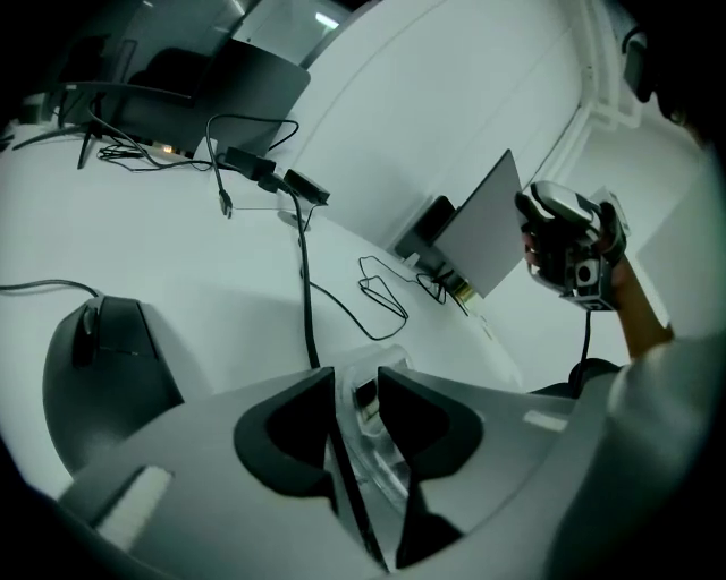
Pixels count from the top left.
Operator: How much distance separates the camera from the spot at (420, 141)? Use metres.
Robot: Depth: 0.426 metres.
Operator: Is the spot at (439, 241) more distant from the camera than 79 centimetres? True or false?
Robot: False.
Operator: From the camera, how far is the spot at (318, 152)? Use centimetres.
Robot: About 37.2 centimetres.
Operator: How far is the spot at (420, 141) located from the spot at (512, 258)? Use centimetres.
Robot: My estimate is 65.0 centimetres.
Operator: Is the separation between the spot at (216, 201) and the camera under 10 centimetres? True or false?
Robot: False.
